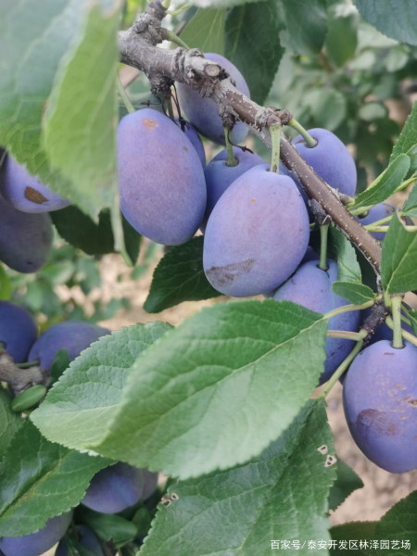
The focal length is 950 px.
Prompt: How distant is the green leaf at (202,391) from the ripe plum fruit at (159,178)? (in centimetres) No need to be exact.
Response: Approx. 9 centimetres.

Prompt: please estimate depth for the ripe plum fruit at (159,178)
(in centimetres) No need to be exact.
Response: Approx. 35 centimetres.

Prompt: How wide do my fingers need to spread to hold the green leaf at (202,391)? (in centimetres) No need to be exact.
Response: Approx. 5 centimetres.

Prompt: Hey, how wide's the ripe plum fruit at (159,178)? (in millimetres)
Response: Approx. 32 millimetres.

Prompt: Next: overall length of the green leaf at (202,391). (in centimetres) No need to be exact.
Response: Approx. 9 centimetres.

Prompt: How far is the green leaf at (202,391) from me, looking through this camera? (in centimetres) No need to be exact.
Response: Approx. 29 centimetres.

